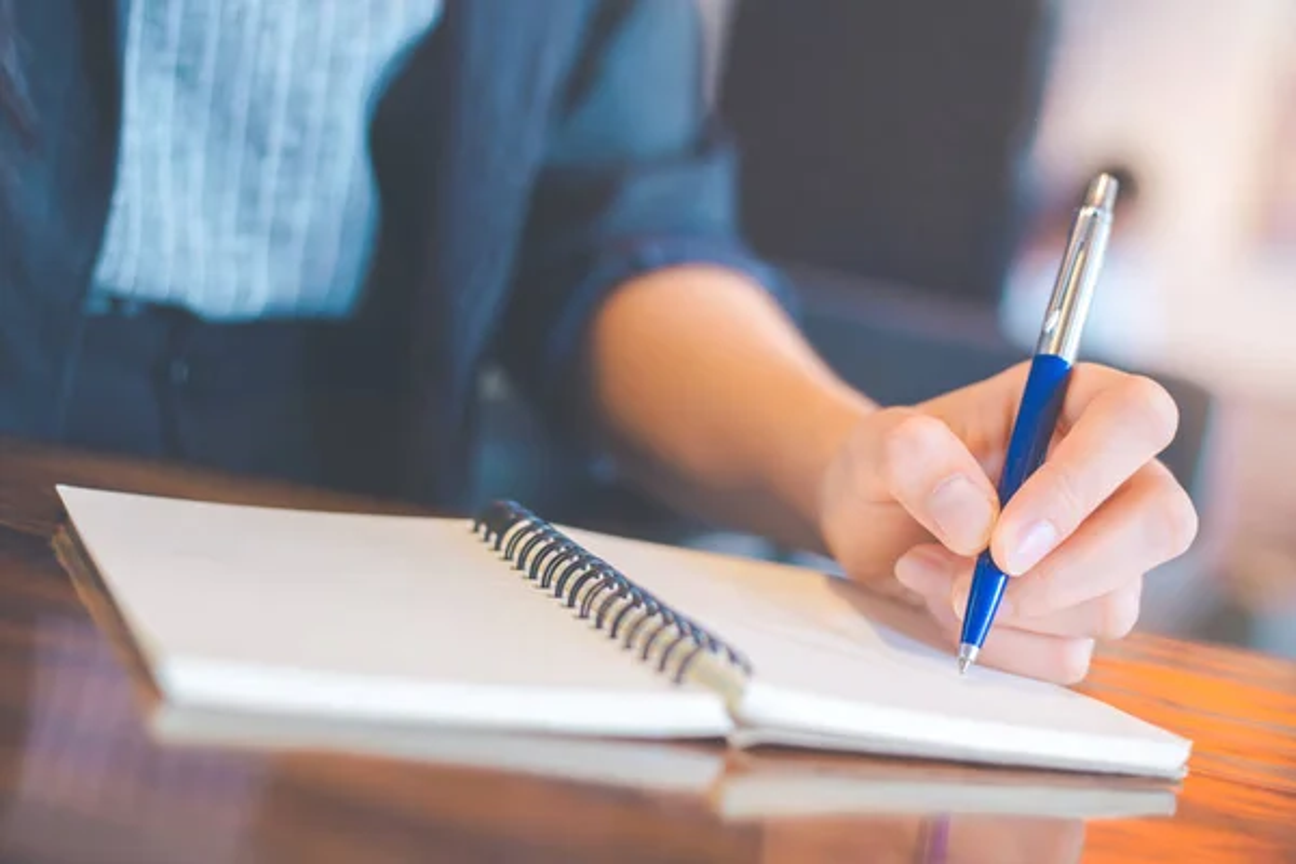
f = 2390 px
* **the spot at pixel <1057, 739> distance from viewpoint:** 50.8 centimetres
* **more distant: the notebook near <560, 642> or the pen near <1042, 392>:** the pen
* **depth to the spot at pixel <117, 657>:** 46.7 centimetres
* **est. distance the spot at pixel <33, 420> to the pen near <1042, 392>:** 31.8 centimetres
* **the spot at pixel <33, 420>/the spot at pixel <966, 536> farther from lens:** the spot at pixel <33, 420>
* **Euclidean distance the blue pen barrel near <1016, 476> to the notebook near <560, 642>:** 13.2 centimetres
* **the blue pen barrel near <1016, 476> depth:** 56.6 centimetres
